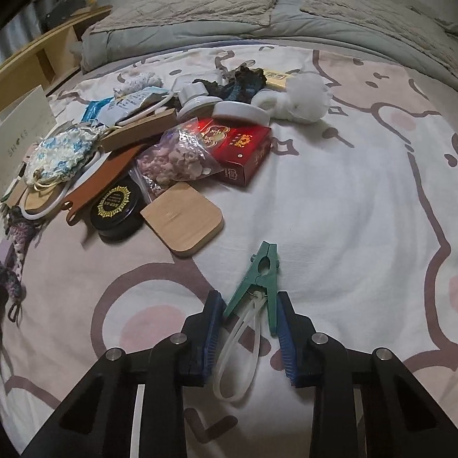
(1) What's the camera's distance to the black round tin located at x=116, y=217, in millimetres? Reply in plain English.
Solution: Looking through the camera, the black round tin located at x=116, y=217 is about 136 millimetres away.
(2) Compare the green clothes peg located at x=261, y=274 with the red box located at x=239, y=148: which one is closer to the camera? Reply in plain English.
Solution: When the green clothes peg located at x=261, y=274 and the red box located at x=239, y=148 are compared by distance to the camera, the closer is the green clothes peg.
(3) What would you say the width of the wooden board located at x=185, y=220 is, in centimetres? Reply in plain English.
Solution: Edge to edge, the wooden board located at x=185, y=220 spans 4 centimetres.
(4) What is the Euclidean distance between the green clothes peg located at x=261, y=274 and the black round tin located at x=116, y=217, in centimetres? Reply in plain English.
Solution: A straight line from the green clothes peg located at x=261, y=274 to the black round tin located at x=116, y=217 would be 11 centimetres long.
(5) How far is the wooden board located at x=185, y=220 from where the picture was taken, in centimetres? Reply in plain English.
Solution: The camera sees the wooden board located at x=185, y=220 at a depth of 14 centimetres.
